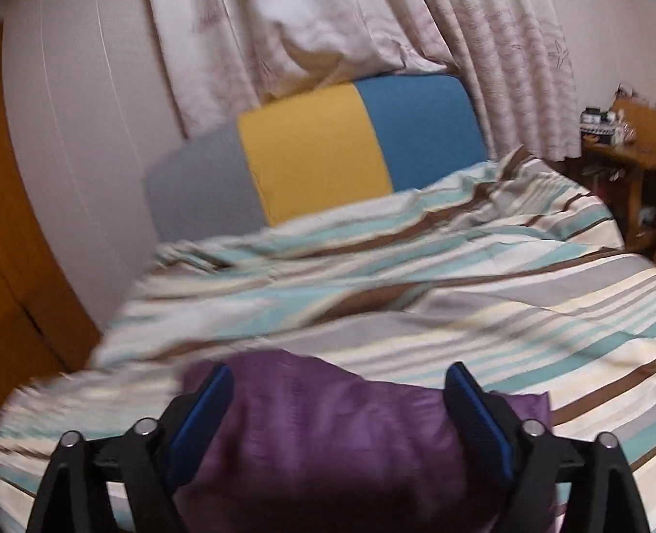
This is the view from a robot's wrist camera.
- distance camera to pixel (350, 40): 74.3 centimetres
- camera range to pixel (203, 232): 86.5 centimetres
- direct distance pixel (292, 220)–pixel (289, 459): 80.8 centimetres
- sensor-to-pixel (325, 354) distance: 34.8 centimetres
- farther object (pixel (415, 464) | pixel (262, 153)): pixel (262, 153)
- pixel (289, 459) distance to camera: 8.8 centimetres
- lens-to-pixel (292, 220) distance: 86.5 centimetres
